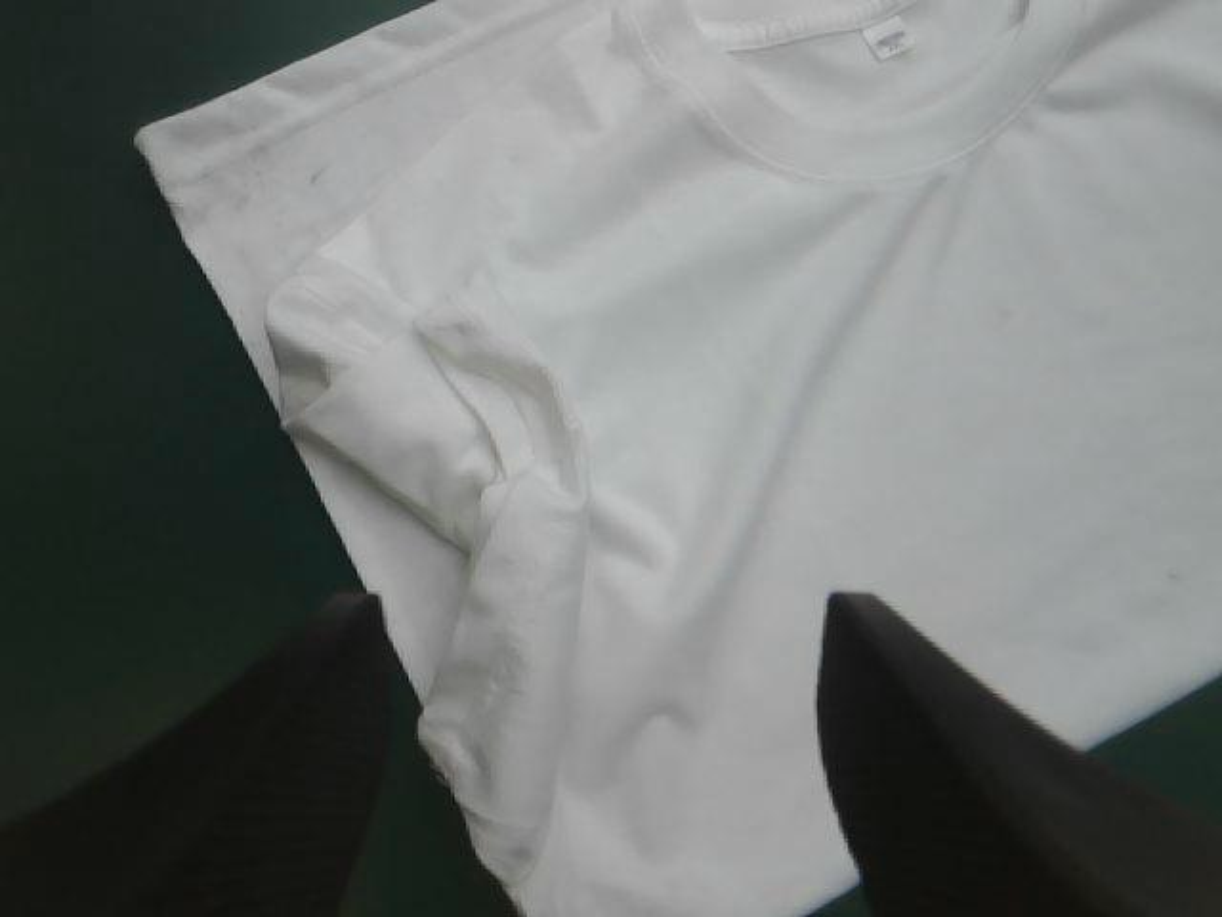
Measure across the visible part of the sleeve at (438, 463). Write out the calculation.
Real size ≈ 22.7 cm
Endpoints: (383, 199), (526, 874)
Apparent size = sqrt((526 - 383)^2 + (874 - 199)^2) = 690 px
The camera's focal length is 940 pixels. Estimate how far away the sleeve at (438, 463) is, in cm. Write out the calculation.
Distance = focal length * real size / apparent size = 940 * 22.7 / 690 = 30.9 cm
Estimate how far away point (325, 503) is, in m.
0.320
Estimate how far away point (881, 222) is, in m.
0.343
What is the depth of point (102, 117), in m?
0.331
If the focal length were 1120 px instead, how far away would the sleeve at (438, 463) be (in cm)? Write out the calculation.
Distance = focal length * real size / apparent size = 1120 * 22.7 / 690 = 36.8 cm
